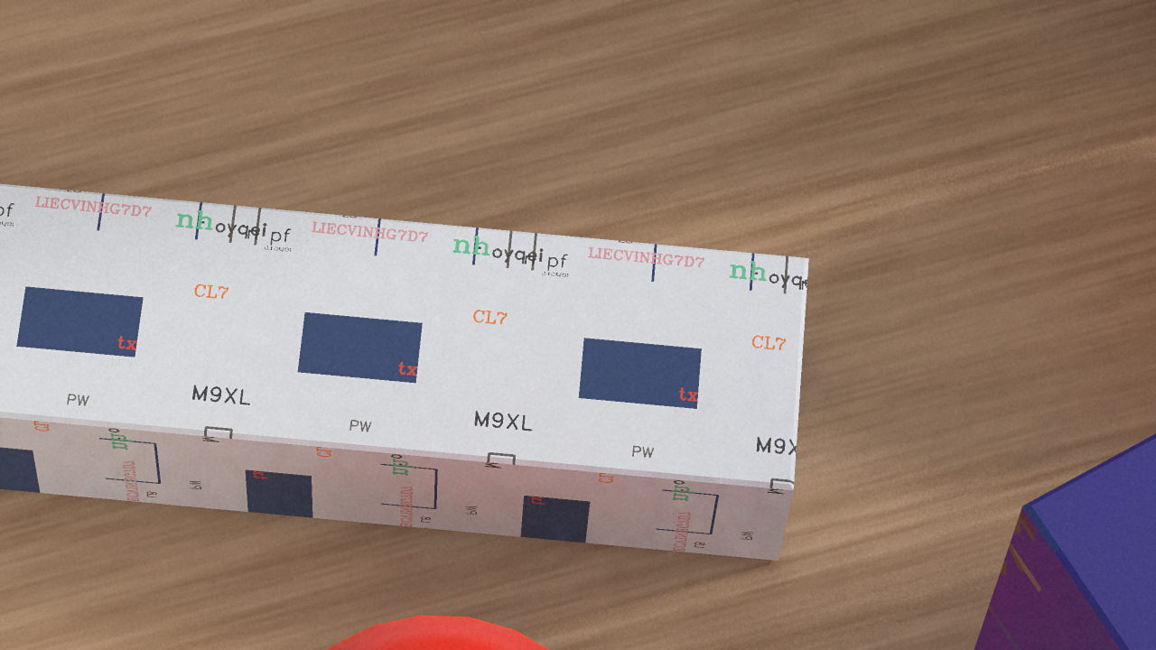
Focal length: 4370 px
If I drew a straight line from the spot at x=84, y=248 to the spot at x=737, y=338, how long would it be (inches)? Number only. 4.7
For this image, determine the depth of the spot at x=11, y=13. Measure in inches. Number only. 33.8
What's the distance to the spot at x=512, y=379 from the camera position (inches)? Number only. 31.1
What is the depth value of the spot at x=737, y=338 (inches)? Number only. 31.3
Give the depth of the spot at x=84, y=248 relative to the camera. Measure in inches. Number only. 31.4
